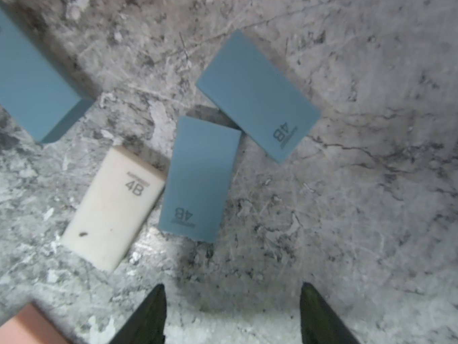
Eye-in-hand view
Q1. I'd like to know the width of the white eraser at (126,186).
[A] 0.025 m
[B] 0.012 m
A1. [A] 0.025 m

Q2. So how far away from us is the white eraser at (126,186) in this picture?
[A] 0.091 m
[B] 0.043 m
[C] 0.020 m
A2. [A] 0.091 m

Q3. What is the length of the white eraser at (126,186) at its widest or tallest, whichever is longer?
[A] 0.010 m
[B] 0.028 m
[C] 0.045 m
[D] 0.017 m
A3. [C] 0.045 m

